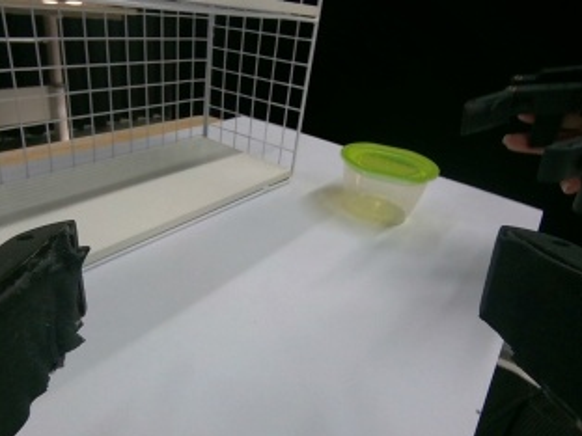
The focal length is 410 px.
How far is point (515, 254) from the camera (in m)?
0.081
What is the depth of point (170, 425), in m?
0.209
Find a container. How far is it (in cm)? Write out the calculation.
Pixel: (388, 183)
Edge pixels: (343, 179), (422, 195)
Apparent size = √((422 − 343)² + (195 − 179)²) = 81 px
Real size ≈ 8.3 cm
Distance from the camera = focal length × real size ÷ apparent size = 410 × 8.3 ÷ 81 = 42.0 cm
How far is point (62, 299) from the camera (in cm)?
8.1
